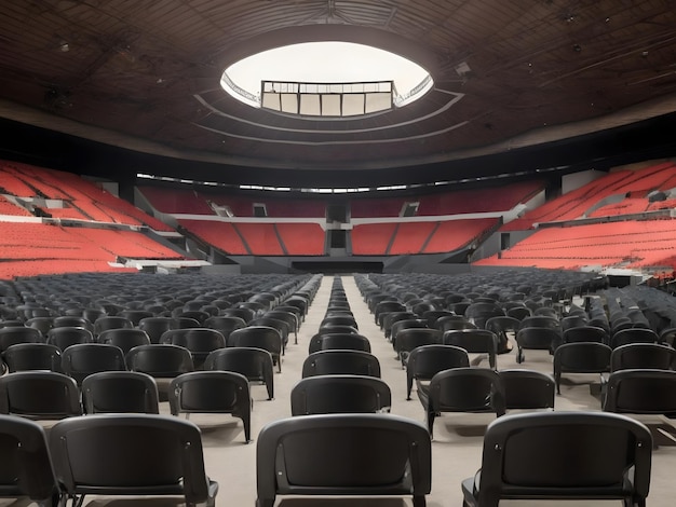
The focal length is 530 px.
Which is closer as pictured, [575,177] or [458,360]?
[458,360]

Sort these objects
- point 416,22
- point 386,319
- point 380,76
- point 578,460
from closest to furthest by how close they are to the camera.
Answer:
point 578,460 < point 386,319 < point 416,22 < point 380,76

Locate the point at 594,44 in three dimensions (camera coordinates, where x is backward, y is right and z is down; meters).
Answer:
(-19.77, 9.58, -7.81)

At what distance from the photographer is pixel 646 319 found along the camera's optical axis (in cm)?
788

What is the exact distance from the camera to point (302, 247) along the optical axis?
47000 mm

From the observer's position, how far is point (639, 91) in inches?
1009

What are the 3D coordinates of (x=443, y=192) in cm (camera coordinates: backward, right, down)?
(-5034, 1002, -581)

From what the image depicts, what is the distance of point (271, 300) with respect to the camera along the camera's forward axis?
12.6 meters

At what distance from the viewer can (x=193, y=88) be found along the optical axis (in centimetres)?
2542

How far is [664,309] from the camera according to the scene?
854cm

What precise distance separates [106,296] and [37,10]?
10.5 meters

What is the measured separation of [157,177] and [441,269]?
26254 millimetres

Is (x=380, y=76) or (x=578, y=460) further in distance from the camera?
(x=380, y=76)

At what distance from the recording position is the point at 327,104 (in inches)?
1313

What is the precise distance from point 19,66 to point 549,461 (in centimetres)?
2523

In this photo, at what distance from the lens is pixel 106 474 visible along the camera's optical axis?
2.42 meters

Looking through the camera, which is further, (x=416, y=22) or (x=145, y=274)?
(x=145, y=274)

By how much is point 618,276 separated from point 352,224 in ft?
102

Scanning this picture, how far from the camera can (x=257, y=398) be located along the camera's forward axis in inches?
230

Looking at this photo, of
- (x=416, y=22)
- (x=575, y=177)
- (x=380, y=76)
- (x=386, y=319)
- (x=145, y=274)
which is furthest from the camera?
(x=575, y=177)

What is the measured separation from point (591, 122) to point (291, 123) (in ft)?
58.8

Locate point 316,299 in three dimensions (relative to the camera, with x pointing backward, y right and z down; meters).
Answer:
(-19.19, -0.76, 1.66)

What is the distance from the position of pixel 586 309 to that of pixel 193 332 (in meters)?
9.90
